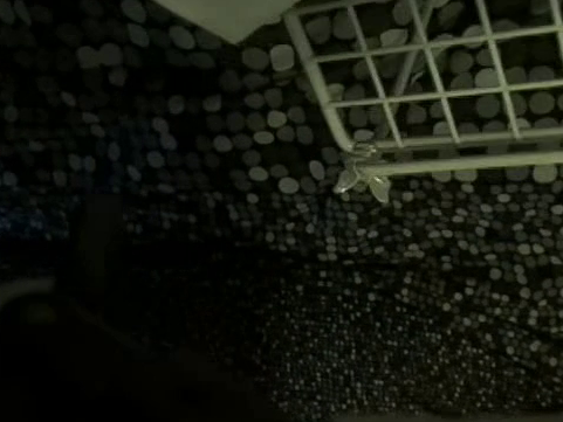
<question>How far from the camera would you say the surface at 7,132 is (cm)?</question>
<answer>101.4cm</answer>
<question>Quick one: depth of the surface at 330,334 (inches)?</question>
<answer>41.3in</answer>
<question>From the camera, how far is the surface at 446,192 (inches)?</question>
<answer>33.8in</answer>
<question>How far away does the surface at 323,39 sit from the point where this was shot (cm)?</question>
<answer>77.9cm</answer>
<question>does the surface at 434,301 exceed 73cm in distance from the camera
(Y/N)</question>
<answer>Y</answer>
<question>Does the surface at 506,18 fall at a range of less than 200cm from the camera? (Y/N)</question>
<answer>Y</answer>
